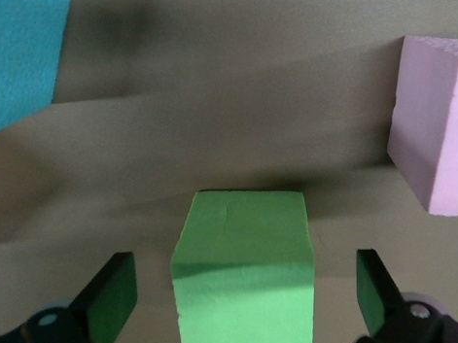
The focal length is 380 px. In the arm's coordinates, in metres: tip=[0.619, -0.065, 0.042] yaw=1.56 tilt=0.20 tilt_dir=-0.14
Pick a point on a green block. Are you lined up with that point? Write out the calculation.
Green block: pixel (243, 277)
Where the gripper would land: (246, 255)
Gap right in the picture ≈ 0.000 m
Gap up in the picture ≈ -0.003 m
Picture right, in the arm's axes = (cos(yaw), sin(yaw)) = (cos(1.56), sin(1.56)) = (0.011, 1.000)
Picture up, in the arm's axes = (-sin(yaw), cos(yaw)) = (-1.000, 0.011)
Move = gap right × picture right + gap up × picture up = 0.000 × (0.011, 1.000) + (-0.003) × (-1.000, 0.011) = (0.003, 0.000) m
New position = tip + move = (0.619, -0.065) + (0.003, 0.000) = (0.622, -0.065) m
Length of the move = √(0.003² + 0.000²) = 0.003 m
Lined up (within 0.02 m)? 0.003 < 0.02, so yes
